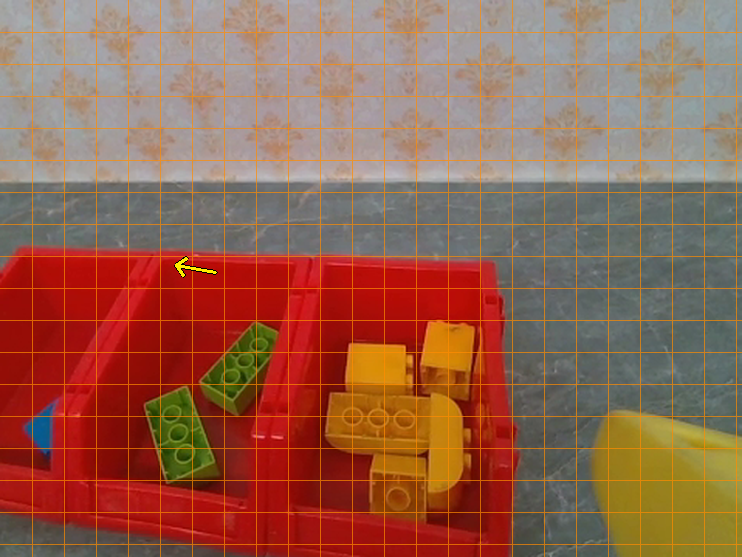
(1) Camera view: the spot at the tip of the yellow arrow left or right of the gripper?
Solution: left
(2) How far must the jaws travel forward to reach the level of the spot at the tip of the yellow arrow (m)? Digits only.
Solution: 0.313
